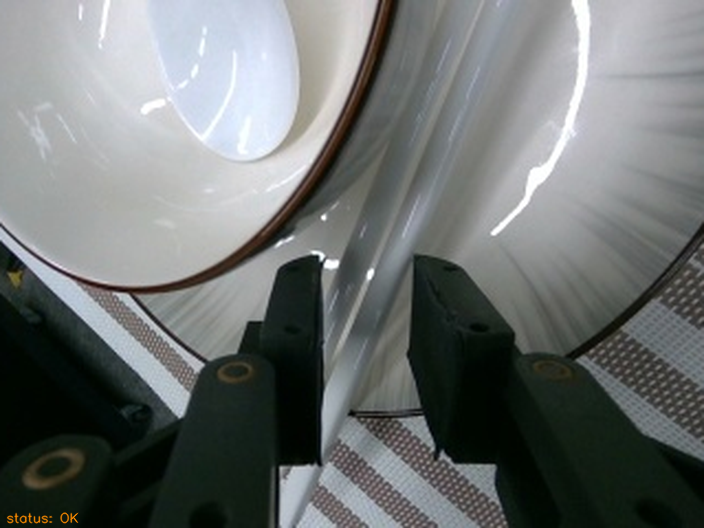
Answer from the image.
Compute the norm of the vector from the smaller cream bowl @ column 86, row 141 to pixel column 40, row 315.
That's roughly 1.413 m.

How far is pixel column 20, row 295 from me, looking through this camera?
Pixel column 20, row 295 sits about 1.295 m away.

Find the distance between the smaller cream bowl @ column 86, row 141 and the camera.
Around 0.123 m.

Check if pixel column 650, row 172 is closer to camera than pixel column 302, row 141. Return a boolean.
true

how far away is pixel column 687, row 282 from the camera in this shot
I'd say 0.120 m.

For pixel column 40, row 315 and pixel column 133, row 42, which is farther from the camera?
Pixel column 40, row 315 is deeper.

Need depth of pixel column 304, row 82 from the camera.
Approximately 0.128 m.

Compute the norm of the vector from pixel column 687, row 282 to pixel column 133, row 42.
Somewhere around 0.157 m.

